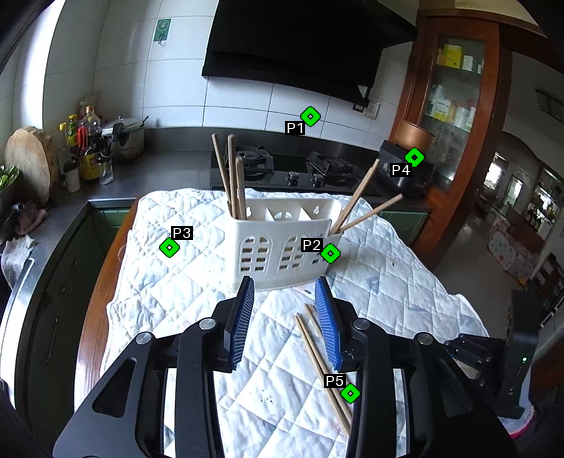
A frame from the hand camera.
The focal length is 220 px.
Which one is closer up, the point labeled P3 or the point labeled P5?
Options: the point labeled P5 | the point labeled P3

the point labeled P5

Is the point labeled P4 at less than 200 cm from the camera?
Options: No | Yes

Yes

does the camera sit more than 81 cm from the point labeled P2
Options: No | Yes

No

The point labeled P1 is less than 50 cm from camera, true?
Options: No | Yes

No

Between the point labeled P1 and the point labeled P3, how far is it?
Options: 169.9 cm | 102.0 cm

102.0 cm

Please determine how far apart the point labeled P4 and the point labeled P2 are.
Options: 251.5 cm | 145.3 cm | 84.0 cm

84.0 cm

